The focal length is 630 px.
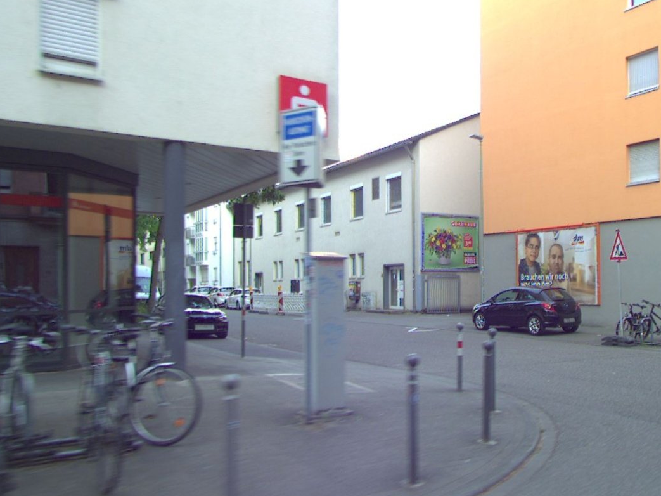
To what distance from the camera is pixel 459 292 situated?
32348mm

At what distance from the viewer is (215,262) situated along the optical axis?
2317 inches

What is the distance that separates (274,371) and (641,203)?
1483cm

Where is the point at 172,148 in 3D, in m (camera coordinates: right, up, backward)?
(-2.16, 1.31, -8.84)

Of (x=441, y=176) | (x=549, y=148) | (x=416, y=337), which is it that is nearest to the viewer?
(x=416, y=337)

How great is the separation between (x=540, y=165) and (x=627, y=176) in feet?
12.2

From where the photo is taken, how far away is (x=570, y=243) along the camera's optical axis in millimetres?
22007

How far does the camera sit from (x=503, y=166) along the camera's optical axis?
2487cm

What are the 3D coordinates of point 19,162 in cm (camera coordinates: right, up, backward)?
(-454, 119, -955)

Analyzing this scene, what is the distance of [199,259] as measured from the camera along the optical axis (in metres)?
61.9

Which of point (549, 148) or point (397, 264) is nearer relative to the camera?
point (549, 148)

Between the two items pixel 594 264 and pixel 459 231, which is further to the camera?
pixel 459 231

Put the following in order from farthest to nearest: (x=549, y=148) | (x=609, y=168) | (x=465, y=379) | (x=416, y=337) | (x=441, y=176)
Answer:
1. (x=441, y=176)
2. (x=549, y=148)
3. (x=609, y=168)
4. (x=416, y=337)
5. (x=465, y=379)

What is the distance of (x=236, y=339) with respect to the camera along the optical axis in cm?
1926

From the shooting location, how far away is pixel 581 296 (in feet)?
70.4

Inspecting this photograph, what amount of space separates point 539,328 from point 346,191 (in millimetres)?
21247

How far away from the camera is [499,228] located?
25.0 metres

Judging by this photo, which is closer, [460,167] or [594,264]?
[594,264]

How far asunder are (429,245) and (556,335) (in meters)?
13.9

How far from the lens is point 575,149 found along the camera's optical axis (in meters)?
21.8

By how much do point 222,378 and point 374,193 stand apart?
2741cm

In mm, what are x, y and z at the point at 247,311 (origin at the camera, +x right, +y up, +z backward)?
(-1581, -1171, -12158)

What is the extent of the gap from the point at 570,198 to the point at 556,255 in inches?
80.6
